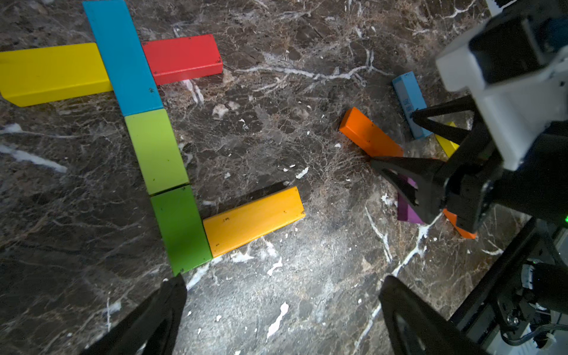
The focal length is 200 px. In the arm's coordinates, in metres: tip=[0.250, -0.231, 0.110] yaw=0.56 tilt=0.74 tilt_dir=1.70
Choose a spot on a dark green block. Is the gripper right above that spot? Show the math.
Dark green block: pixel (180, 224)
Where the gripper would land: (241, 249)
Offset right in the image ≈ -0.052 m
Offset up in the image ≈ 0.023 m
Image right, in the arm's axes = (cos(yaw), sin(yaw)) = (cos(0.56), sin(0.56)) = (0.847, 0.531)
Image up, in the arm's axes = (-sin(yaw), cos(yaw)) = (-0.531, 0.847)
Move = offset right × image right + offset up × image up = -0.052 × (0.847, 0.531) + 0.023 × (-0.531, 0.847) = (-0.056, -0.008) m
New position = tip + move = (0.250, -0.231) + (-0.056, -0.008) = (0.194, -0.239) m
Distance to move = √((-0.056)² + (-0.008)²) = 0.057 m
Lined up (within 0.02 m)? 0.057 ≥ 0.02, so no
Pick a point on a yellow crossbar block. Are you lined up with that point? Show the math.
Yellow crossbar block: pixel (247, 222)
Where the gripper would land: (241, 249)
Offset right in the image ≈ 0.001 m
Offset up in the image ≈ 0.024 m
Image right, in the arm's axes = (cos(yaw), sin(yaw)) = (cos(0.56), sin(0.56)) = (0.847, 0.531)
Image up, in the arm's axes = (-sin(yaw), cos(yaw)) = (-0.531, 0.847)
Move = offset right × image right + offset up × image up = 0.001 × (0.847, 0.531) + 0.024 × (-0.531, 0.847) = (-0.012, 0.021) m
New position = tip + move = (0.250, -0.231) + (-0.012, 0.021) = (0.238, -0.210) m
Distance to move = √((-0.012)² + 0.021²) = 0.024 m
Lined up (within 0.02 m)? 0.024 ≥ 0.02, so no
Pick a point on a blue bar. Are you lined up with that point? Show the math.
Blue bar: pixel (117, 40)
Where the gripper would land: (241, 249)
Offset right in the image ≈ -0.108 m
Offset up in the image ≈ 0.157 m
Image right, in the arm's axes = (cos(yaw), sin(yaw)) = (cos(0.56), sin(0.56)) = (0.847, 0.531)
Image up, in the arm's axes = (-sin(yaw), cos(yaw)) = (-0.531, 0.847)
Move = offset right × image right + offset up × image up = -0.108 × (0.847, 0.531) + 0.157 × (-0.531, 0.847) = (-0.175, 0.076) m
New position = tip + move = (0.250, -0.231) + (-0.175, 0.076) = (0.075, -0.155) m
Distance to move = √((-0.175)² + 0.076²) = 0.191 m
Lined up (within 0.02 m)? 0.191 ≥ 0.02, so no
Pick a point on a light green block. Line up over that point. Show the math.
Light green block: pixel (151, 131)
Where the gripper would land: (241, 249)
Offset right in the image ≈ -0.078 m
Offset up in the image ≈ 0.092 m
Image right, in the arm's axes = (cos(yaw), sin(yaw)) = (cos(0.56), sin(0.56)) = (0.847, 0.531)
Image up, in the arm's axes = (-sin(yaw), cos(yaw)) = (-0.531, 0.847)
Move = offset right × image right + offset up × image up = -0.078 × (0.847, 0.531) + 0.092 × (-0.531, 0.847) = (-0.115, 0.037) m
New position = tip + move = (0.250, -0.231) + (-0.115, 0.037) = (0.135, -0.194) m
Distance to move = √((-0.115)² + 0.037²) = 0.121 m
Lined up before the move (within 0.02 m)? 0.121 ≥ 0.02, so no
